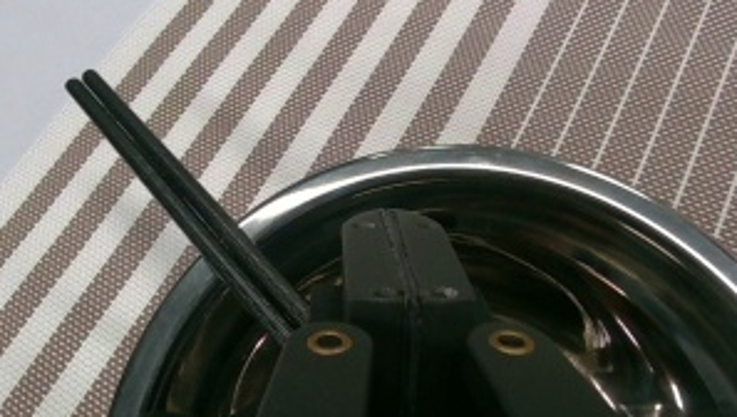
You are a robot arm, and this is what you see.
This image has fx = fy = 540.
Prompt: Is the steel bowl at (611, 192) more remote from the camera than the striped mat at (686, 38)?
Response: no

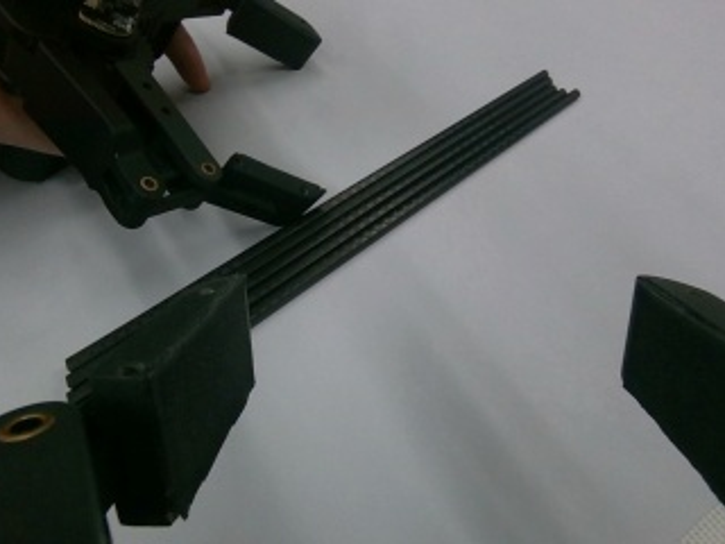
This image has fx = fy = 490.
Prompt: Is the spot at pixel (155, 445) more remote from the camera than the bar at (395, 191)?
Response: no

